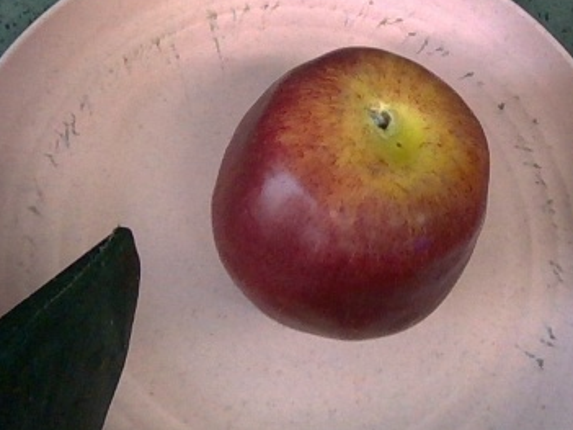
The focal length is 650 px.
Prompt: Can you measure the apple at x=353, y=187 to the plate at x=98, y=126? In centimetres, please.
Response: 11.7 cm

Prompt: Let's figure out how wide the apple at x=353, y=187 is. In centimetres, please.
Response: 7.1 cm

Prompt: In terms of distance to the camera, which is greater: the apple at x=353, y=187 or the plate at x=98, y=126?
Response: The plate

